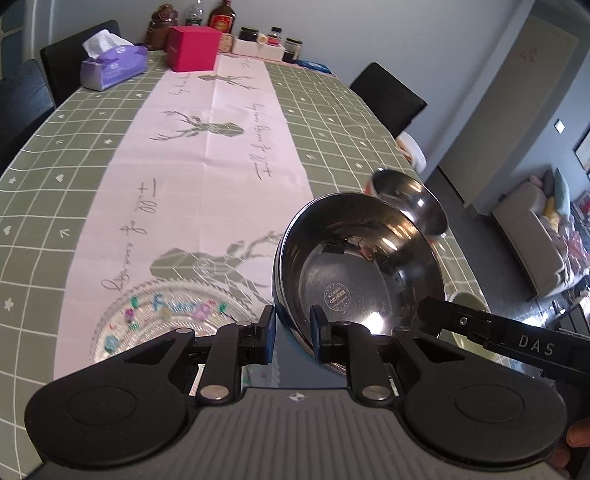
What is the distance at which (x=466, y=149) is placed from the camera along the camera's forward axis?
88.58 inches

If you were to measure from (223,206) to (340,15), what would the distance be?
102.3cm

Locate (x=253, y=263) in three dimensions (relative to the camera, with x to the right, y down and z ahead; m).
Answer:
(-0.045, 0.018, 0.289)

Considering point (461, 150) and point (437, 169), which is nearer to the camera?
point (461, 150)

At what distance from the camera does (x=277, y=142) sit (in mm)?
459

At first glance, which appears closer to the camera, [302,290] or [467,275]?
[302,290]

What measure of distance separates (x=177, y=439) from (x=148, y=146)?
41.7cm

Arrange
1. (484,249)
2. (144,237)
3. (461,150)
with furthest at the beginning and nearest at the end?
(461,150), (484,249), (144,237)

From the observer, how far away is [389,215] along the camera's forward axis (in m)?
0.201

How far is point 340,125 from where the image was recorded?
1.977 ft

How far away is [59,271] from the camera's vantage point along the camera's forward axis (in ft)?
0.663

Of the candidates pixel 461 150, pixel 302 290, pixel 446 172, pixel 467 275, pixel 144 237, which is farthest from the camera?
pixel 446 172

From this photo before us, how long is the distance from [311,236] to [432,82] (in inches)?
54.90

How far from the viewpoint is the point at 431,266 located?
19.1 cm

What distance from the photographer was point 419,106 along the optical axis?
1.988 ft

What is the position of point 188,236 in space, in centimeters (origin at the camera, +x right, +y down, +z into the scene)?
(-11.7, -1.1, 28.3)

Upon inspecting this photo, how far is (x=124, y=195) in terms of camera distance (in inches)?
11.32

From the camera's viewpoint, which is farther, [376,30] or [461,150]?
[461,150]

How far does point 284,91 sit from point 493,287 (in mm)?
1984

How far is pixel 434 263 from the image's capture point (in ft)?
0.623

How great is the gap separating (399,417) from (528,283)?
2937mm

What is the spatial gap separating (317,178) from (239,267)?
0.214 metres

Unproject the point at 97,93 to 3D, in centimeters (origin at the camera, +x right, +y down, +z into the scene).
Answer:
(-44.1, -34.0, 42.0)
